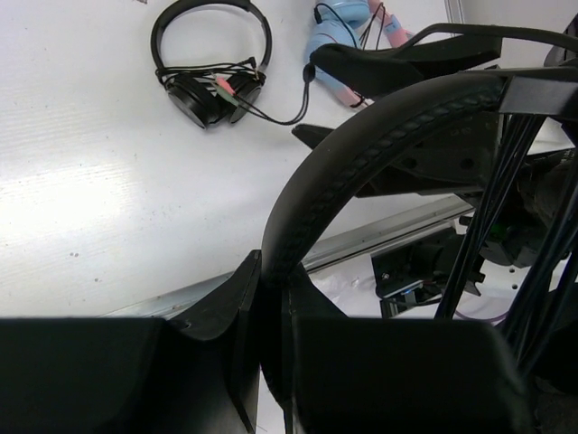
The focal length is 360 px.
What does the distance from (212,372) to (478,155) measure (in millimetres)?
206

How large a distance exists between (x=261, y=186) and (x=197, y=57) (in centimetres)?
19.8

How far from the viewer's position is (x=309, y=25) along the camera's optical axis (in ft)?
1.808

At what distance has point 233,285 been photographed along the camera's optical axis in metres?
0.101

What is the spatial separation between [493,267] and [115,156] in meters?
0.510

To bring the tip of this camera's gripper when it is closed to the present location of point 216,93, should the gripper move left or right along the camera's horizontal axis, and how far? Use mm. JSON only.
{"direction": "left", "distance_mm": 85}

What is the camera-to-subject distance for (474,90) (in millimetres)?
89

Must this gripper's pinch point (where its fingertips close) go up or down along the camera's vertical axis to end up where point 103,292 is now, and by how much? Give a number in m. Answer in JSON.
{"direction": "down", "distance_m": 0.075}

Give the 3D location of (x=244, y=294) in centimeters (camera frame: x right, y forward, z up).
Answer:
(-1.2, 9.5, -2.0)

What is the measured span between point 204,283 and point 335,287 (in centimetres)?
20.9

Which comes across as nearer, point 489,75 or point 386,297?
point 489,75

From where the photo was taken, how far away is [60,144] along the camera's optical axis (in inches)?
16.64

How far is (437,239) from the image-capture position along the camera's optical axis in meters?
0.646

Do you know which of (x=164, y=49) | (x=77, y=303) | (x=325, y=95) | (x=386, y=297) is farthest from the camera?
(x=386, y=297)

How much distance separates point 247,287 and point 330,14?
1.641ft

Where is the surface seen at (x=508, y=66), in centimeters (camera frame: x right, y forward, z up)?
(42.7, 68.5, 30.0)

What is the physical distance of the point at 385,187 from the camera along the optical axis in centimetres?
25.7

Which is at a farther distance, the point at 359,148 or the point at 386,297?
the point at 386,297

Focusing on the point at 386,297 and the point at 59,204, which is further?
the point at 386,297

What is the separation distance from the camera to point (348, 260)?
0.583 metres

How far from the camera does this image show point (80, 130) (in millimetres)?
431

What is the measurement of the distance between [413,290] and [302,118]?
35.8cm

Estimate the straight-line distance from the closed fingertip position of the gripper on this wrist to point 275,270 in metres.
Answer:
0.044

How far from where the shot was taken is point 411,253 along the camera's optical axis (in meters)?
0.624

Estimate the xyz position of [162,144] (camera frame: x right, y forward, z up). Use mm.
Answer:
(-168, 469, 101)

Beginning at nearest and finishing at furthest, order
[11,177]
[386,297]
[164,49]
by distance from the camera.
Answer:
[11,177], [164,49], [386,297]

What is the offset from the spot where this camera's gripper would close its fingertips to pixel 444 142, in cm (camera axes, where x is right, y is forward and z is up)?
(10.2, 6.8, 6.5)
